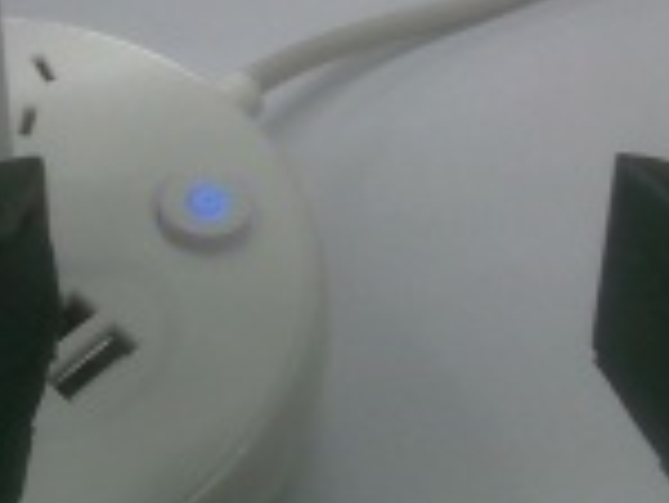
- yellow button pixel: yellow button not found
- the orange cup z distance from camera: not in frame
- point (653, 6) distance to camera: 27.0 centimetres
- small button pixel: (199, 208)
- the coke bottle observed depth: no coke bottle visible
